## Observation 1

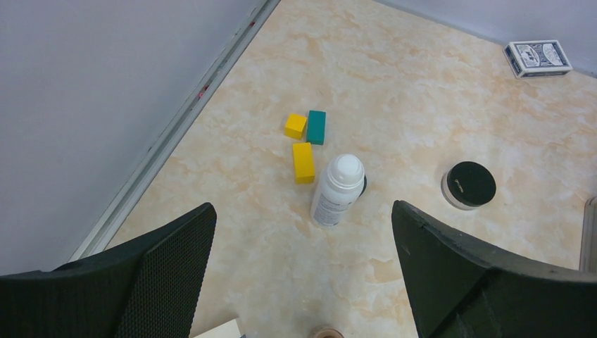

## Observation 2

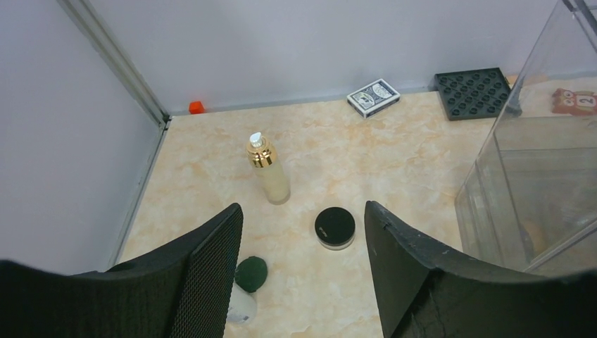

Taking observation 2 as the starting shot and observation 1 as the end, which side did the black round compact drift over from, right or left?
left
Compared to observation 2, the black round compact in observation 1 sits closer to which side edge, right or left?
right
